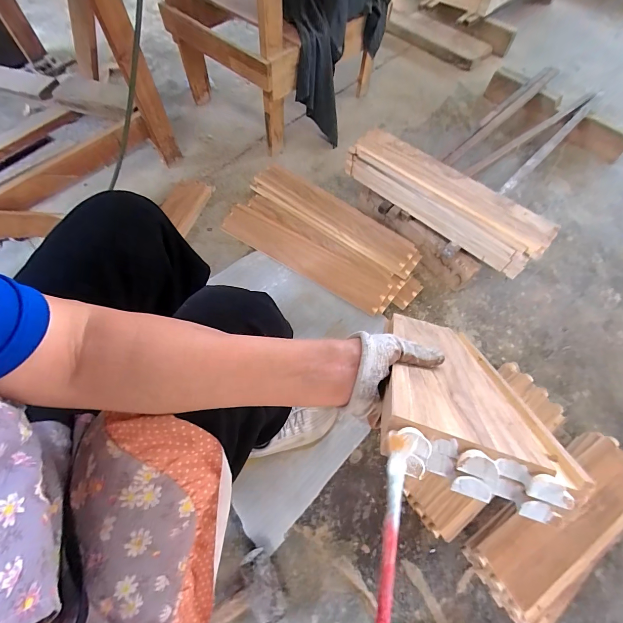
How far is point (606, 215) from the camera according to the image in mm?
1048

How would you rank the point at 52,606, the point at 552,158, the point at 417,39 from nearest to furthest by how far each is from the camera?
the point at 52,606, the point at 552,158, the point at 417,39

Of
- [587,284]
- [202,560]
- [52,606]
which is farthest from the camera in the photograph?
[587,284]

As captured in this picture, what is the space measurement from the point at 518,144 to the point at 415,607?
1.306 metres

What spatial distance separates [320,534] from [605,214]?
1315mm

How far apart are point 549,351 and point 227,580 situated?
3.010 ft

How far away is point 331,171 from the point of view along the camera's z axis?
1122 mm

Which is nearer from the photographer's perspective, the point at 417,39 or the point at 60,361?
the point at 60,361

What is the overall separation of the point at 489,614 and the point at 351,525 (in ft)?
0.934

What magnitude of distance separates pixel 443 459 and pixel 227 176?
1.111m

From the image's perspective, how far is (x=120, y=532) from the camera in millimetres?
270

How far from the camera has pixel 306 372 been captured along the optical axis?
0.265m

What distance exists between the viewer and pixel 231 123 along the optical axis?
3.803 ft

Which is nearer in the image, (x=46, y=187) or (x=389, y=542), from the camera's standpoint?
(x=389, y=542)

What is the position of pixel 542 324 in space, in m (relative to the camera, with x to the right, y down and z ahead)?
(0.640, 0.037, 0.861)

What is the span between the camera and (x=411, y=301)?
87.7 centimetres

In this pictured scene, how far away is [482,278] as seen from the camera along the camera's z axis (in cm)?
92.0

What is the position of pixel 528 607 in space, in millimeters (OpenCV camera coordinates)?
(359, 491, 515)

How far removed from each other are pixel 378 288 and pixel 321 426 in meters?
0.386

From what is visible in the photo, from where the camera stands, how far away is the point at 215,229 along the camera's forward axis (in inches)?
37.55

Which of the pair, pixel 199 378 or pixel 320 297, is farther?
pixel 320 297

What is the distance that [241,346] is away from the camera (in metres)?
0.271

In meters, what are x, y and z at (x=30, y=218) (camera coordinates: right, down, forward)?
(-0.755, -0.251, 0.835)
